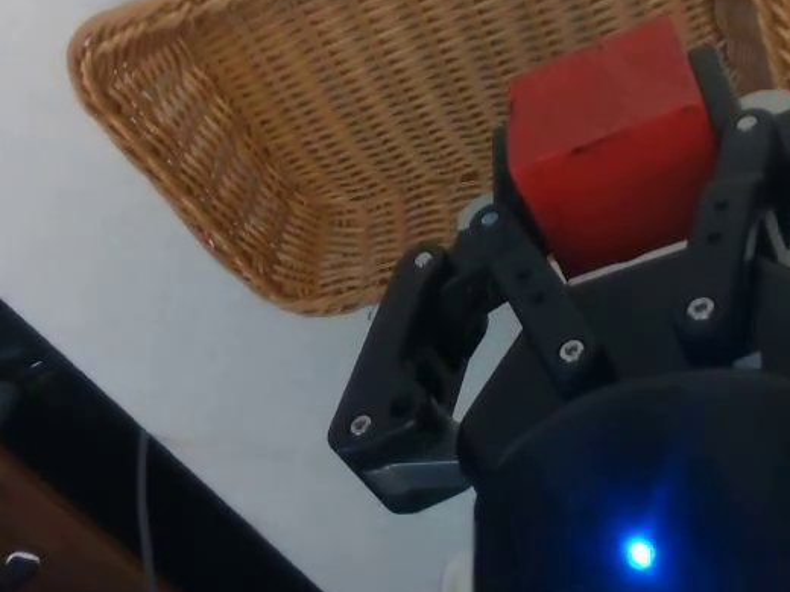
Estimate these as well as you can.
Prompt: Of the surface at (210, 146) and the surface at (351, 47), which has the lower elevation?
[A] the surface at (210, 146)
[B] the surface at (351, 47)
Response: B

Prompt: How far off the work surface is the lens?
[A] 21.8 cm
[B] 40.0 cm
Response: B

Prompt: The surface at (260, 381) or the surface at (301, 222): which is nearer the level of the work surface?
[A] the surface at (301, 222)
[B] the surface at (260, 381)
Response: B

